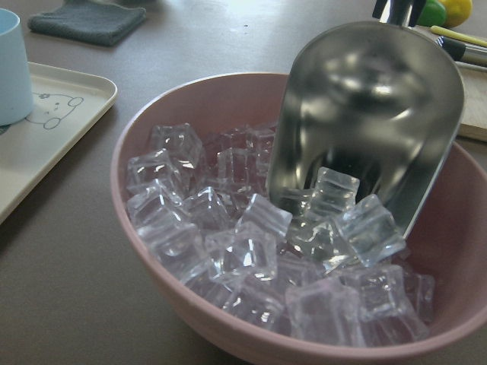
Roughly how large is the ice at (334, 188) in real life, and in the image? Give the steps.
Real size: about 2.5 cm
Endpoints: (326, 215), (340, 172)
Size in the image = sqrt((340 - 326)^2 + (215 - 172)^2) = 45 px
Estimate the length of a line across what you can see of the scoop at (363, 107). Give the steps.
Real size: about 9.7 cm
Endpoints: (285, 91), (457, 128)
Size in the image = sqrt((457 - 285)^2 + (128 - 91)^2) = 176 px
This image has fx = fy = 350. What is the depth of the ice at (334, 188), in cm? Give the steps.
Distance = focal length * real size / size in the image = 350 * 2.5 / 45 = 19.4 cm
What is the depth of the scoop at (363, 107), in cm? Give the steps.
Distance = focal length * real size / size in the image = 350 * 9.7 / 176 = 19.3 cm
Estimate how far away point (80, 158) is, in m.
0.309
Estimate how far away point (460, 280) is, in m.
0.185
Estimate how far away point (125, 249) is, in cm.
24.9
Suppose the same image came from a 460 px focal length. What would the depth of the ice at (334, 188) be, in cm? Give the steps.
Distance = focal length * real size / size in the image = 460 * 2.5 / 45 = 25.6 cm
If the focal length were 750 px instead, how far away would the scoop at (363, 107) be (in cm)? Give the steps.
Distance = focal length * real size / size in the image = 750 * 9.7 / 176 = 41.3 cm
